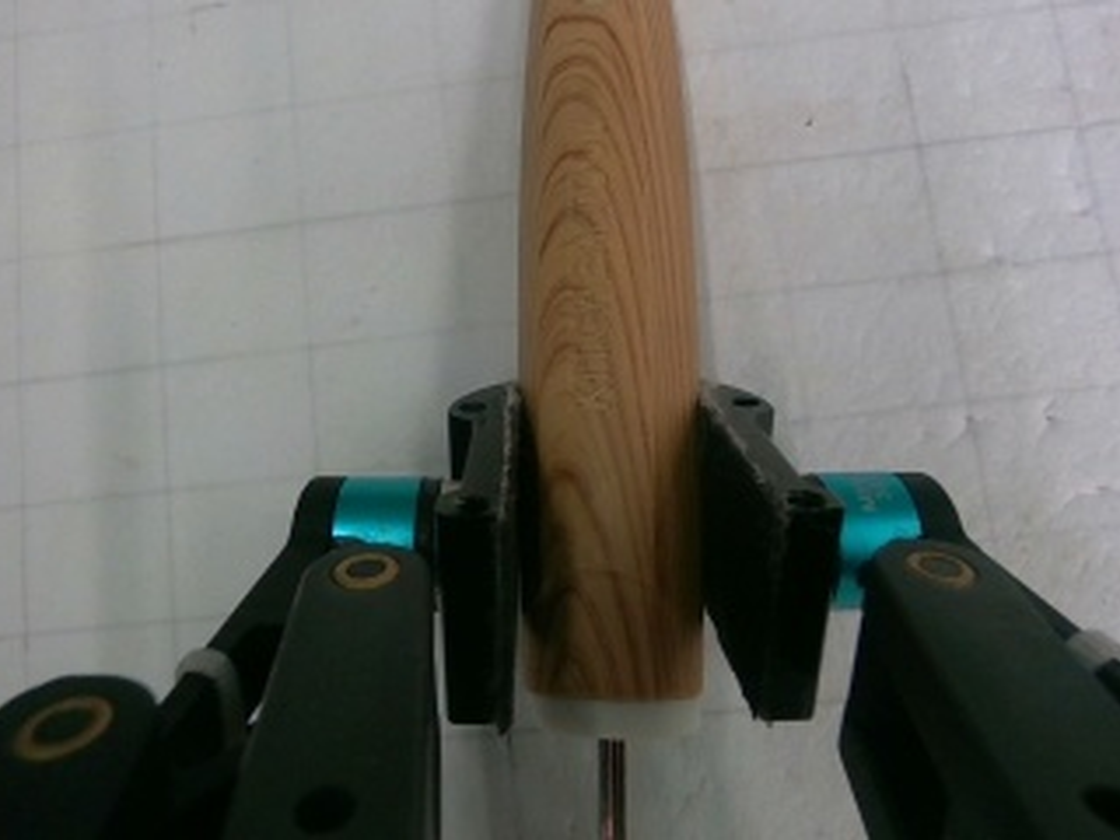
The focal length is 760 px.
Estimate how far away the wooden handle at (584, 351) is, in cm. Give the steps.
Actual size ~ 1.9 cm
Opposite edges: (522, 352), (694, 350)
Apparent size = sqrt((694 - 522)**2 + (352 - 350)**2) = 172 px
Distance = focal length * actual size / apparent size = 760 * 1.9 / 172 = 8.4 cm
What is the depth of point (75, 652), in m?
0.113
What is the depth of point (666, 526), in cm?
7.9
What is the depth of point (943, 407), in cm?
10.8
